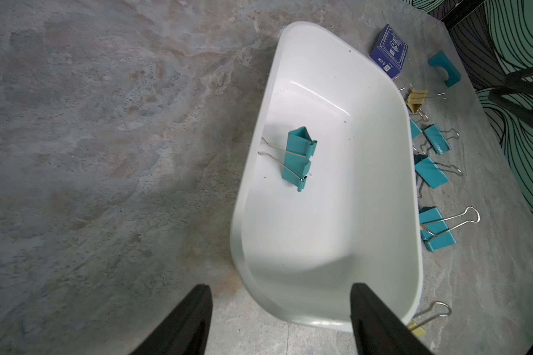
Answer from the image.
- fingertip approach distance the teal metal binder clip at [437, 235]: 14.7 centimetres
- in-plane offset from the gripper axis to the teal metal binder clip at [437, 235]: right: 21.3 centimetres; down: 9.6 centimetres
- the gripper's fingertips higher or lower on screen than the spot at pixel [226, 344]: higher
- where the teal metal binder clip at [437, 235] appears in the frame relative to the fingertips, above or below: above
